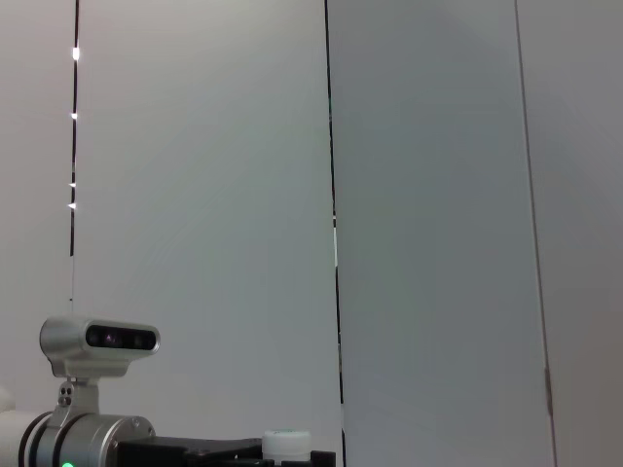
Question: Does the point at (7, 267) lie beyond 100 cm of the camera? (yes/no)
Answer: No.

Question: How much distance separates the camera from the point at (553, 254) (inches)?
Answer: 23.7 in or so.

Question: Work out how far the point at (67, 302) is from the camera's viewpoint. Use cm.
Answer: Roughly 80.2 cm.

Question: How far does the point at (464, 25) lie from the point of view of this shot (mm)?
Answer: Roughly 729 mm from the viewpoint.

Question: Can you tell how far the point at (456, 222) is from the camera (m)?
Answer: About 0.729 m from the camera.

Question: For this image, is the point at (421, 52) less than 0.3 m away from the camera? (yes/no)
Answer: No.

